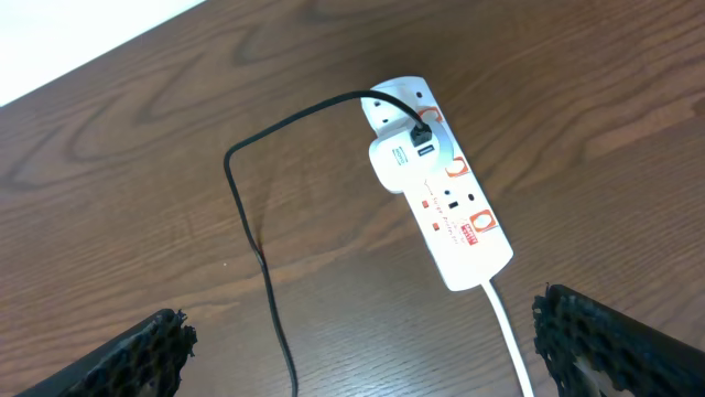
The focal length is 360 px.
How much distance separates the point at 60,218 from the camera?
42.2 cm

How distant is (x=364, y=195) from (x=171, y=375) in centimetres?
28.0

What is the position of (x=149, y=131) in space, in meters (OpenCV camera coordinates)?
(-0.235, -0.076, 0.417)

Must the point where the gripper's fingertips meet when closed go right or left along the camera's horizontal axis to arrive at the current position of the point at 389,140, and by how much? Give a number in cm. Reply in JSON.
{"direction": "right", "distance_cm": 3.5}

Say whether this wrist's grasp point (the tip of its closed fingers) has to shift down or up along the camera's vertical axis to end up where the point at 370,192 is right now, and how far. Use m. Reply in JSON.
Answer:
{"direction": "up", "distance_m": 0.039}

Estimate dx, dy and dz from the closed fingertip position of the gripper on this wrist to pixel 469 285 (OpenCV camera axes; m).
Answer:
(0.105, 0.042, 0.213)

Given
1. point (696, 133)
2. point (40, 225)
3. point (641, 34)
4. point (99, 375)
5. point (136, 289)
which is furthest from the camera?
point (40, 225)

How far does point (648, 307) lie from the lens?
0.998ft

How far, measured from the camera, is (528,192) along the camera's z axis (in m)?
0.33

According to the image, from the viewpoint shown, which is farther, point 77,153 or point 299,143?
point 77,153

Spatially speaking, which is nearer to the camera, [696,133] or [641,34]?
[696,133]

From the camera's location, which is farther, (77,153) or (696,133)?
(77,153)

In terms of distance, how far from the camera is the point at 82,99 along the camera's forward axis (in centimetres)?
44.2

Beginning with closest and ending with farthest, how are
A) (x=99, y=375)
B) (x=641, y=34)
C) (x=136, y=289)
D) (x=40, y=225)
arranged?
(x=99, y=375), (x=641, y=34), (x=136, y=289), (x=40, y=225)

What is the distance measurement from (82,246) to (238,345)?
22.4 cm

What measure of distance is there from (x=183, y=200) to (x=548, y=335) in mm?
391

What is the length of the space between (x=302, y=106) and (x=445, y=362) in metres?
0.29

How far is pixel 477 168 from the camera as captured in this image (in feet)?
1.13

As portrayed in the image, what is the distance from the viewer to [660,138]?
0.32 meters

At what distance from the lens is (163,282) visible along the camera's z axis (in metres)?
0.39

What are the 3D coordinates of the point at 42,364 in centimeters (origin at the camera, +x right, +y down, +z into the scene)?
(-34.5, 18.9, 39.9)

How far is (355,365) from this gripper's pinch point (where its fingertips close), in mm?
275

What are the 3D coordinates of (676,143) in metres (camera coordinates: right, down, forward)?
(0.294, -0.047, 0.318)

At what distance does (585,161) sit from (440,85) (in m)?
0.15

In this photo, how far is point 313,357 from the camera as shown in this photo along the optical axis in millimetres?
347

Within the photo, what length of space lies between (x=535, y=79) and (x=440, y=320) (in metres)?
0.25

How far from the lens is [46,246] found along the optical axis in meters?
0.42
